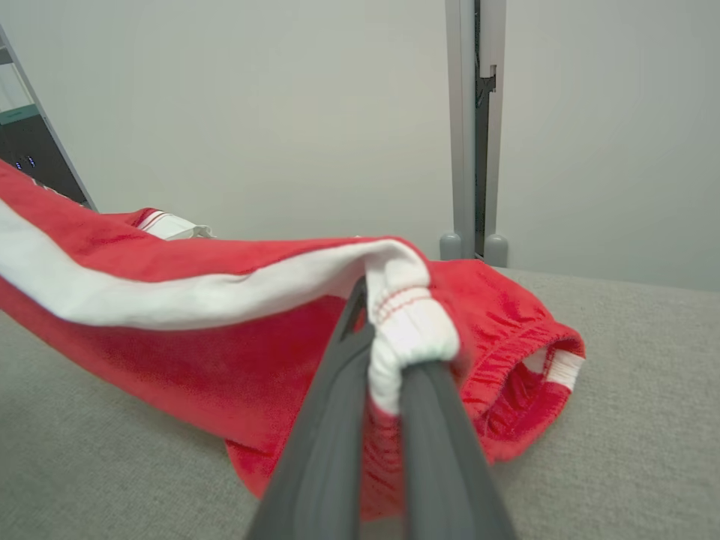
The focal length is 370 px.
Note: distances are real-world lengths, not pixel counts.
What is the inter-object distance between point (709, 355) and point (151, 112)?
952 millimetres

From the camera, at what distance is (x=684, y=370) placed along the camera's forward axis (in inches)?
8.01

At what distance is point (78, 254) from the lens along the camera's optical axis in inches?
5.98

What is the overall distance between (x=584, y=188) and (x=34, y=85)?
3.967 feet

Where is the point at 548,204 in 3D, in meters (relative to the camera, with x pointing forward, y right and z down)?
(0.546, 0.289, -0.101)

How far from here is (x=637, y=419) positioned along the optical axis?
7.16 inches

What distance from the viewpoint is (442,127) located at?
0.550m

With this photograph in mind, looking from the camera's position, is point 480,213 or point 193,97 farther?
point 193,97

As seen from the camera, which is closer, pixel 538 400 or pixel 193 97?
pixel 538 400

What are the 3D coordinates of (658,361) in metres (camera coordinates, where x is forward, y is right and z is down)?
(0.212, 0.185, 0.057)

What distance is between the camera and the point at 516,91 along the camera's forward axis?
1.584 feet

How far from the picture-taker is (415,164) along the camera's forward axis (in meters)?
0.602

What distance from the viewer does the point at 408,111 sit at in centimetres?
55.8

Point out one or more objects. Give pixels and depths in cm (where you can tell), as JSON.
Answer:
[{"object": "grey vertical post", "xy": [466, 127], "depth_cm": 54.0}, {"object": "garment", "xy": [208, 322]}]

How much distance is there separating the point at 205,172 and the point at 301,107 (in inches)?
12.03

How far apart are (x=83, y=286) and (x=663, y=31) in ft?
1.895

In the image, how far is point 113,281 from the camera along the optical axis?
13.9 centimetres

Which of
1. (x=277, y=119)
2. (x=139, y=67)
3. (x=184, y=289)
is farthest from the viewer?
(x=139, y=67)
